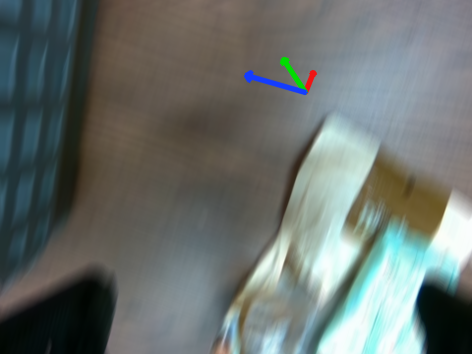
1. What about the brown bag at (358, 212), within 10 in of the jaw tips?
yes
